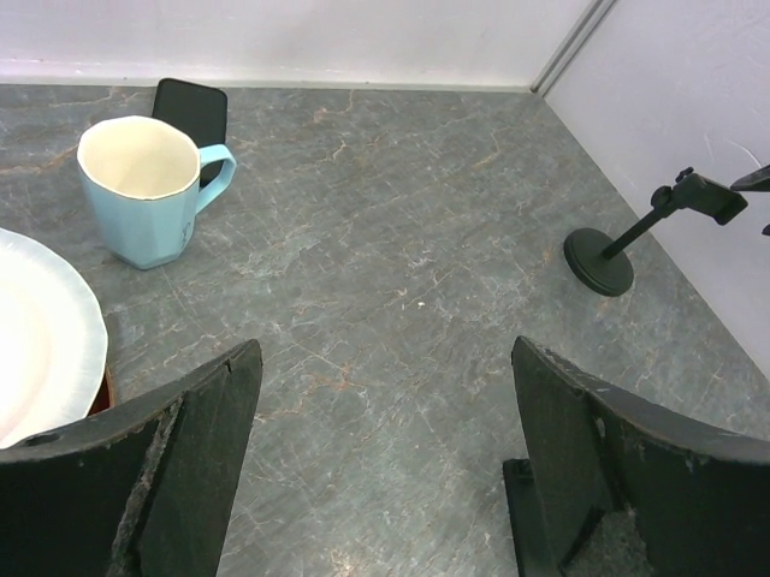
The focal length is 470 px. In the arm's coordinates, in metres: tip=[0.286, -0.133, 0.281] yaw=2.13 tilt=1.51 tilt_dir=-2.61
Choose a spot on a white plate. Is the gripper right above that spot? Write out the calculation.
White plate: at (52, 325)
Going straight down, the gripper lands at: (266, 511)
Offset right in the picture ≈ -0.166 m
Offset up in the picture ≈ 0.095 m
Picture right, in the arm's axes = (cos(yaw), sin(yaw)) = (cos(2.13), sin(2.13)) = (-0.531, 0.848)
Picture up, in the arm's axes = (-sin(yaw), cos(yaw)) = (-0.848, -0.531)
Move = offset right · picture right + offset up · picture up = -0.166 · (-0.531, 0.848) + 0.095 · (-0.848, -0.531) = (0.008, -0.191) m
Target = tip + move = (0.286, -0.133) + (0.008, -0.191) = (0.294, -0.324) m
Distance to move = √(0.008² + (-0.191)²) = 0.191 m
Lined up (within 0.02 m)? 0.191 ≥ 0.02, so no
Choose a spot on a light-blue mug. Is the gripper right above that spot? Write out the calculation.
Light-blue mug: at (140, 165)
Going straight down, the gripper lands at: (266, 511)
Offset right in the picture ≈ -0.151 m
Offset up in the picture ≈ 0.237 m
Picture right, in the arm's axes = (cos(yaw), sin(yaw)) = (cos(2.13), sin(2.13)) = (-0.531, 0.848)
Picture up, in the arm's axes = (-sin(yaw), cos(yaw)) = (-0.848, -0.531)
Move = offset right · picture right + offset up · picture up = -0.151 · (-0.531, 0.848) + 0.237 · (-0.848, -0.531) = (-0.121, -0.254) m
Target = tip + move = (0.286, -0.133) + (-0.121, -0.254) = (0.165, -0.387) m
Distance to move = √((-0.121)² + (-0.254)²) = 0.281 m
Lined up (within 0.02 m)? 0.281 ≥ 0.02, so no
